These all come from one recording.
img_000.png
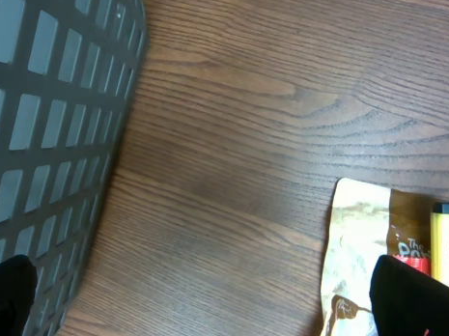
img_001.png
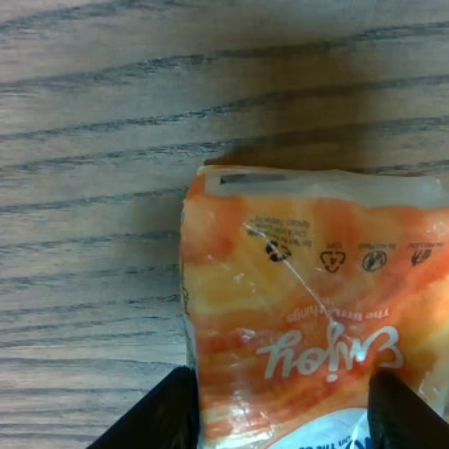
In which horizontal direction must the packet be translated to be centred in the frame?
left
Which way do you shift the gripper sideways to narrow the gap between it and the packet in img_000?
right
